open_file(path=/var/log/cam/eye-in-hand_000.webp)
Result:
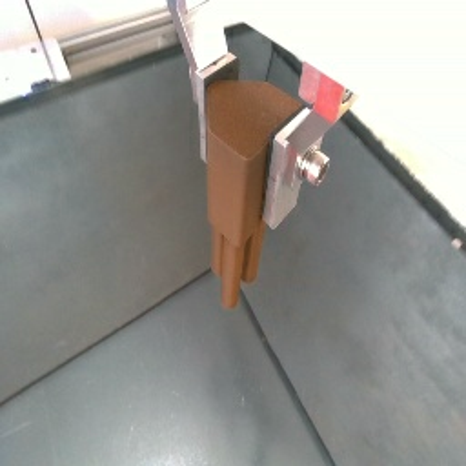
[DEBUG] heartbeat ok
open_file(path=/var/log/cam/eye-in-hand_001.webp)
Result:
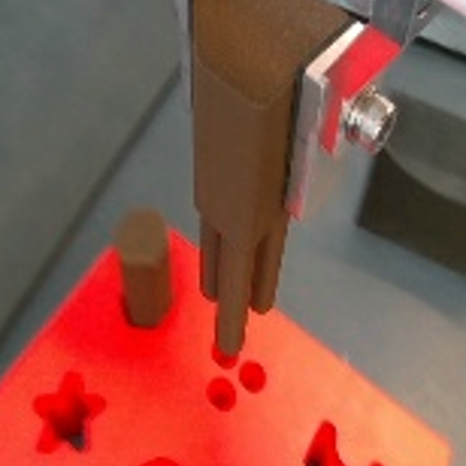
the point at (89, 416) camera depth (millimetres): 280
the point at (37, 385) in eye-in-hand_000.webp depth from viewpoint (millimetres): 329
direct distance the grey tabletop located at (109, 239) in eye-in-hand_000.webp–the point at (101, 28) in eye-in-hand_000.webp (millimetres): 547
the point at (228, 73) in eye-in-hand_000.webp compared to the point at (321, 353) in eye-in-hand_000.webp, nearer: point at (228, 73) in eye-in-hand_000.webp
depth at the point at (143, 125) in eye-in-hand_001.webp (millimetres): 455
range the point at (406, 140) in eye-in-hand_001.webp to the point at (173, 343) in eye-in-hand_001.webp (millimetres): 274
